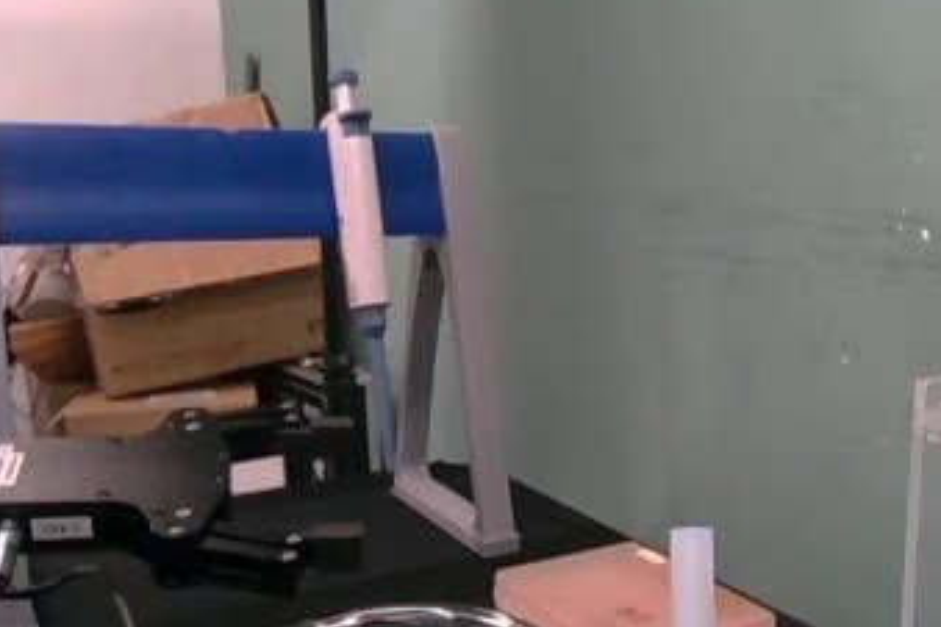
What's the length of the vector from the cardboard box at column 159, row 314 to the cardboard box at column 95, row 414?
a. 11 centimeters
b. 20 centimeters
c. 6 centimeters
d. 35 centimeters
b.
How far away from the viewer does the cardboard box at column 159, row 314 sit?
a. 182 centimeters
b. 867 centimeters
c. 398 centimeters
a.
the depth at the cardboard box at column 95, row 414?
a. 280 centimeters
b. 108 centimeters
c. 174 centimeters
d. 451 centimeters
c.
